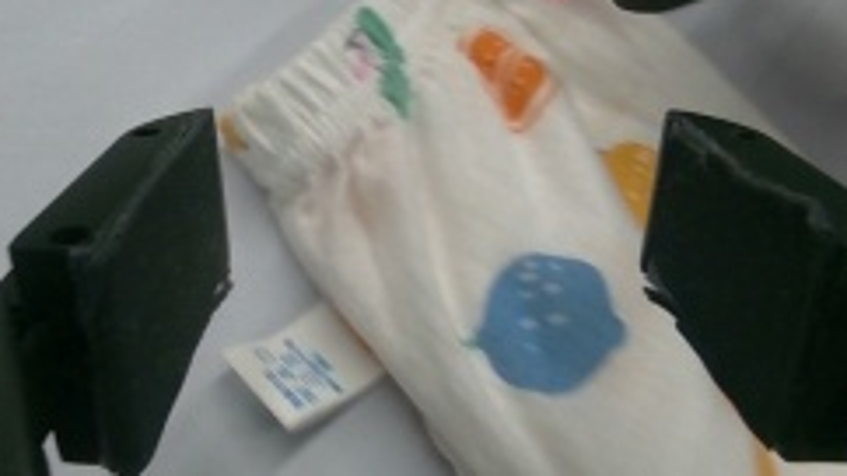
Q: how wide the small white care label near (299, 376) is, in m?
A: 0.024m
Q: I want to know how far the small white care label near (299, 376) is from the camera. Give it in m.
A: 0.153m
